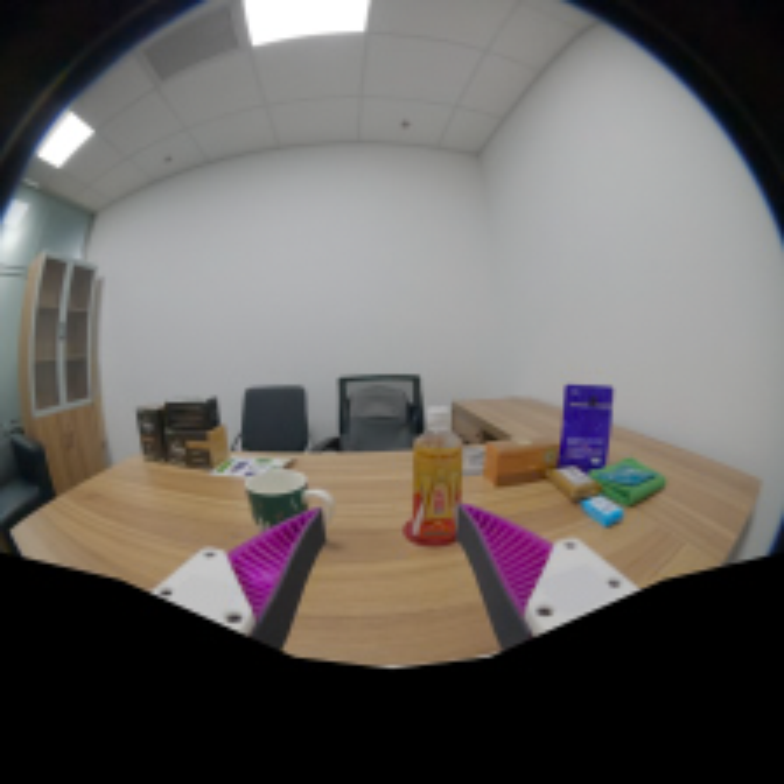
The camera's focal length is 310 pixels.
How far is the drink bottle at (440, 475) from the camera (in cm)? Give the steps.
Actual span ~ 5.8 cm
Edge pixels: (414, 473), (459, 478)
Span in pixels = sqrt((459 - 414)**2 + (478 - 473)**2) = 45 px
Distance = focal length * actual span / span in pixels = 310 * 5.8 / 45 = 40.0 cm
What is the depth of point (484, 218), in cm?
184.0
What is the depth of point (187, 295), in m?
1.596
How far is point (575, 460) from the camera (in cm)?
57.1
